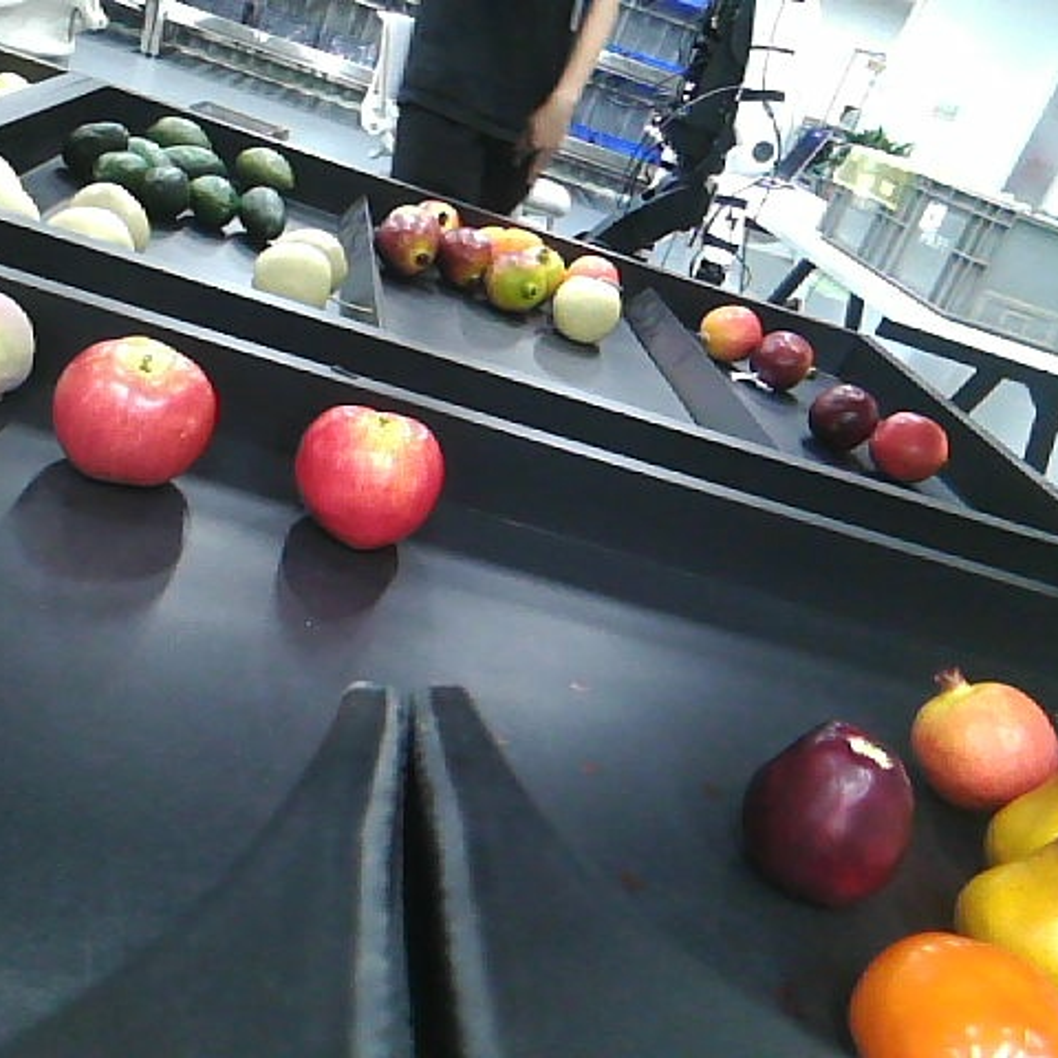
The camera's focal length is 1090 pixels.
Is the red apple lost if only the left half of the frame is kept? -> No.
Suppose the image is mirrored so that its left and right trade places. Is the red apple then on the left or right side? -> Right.
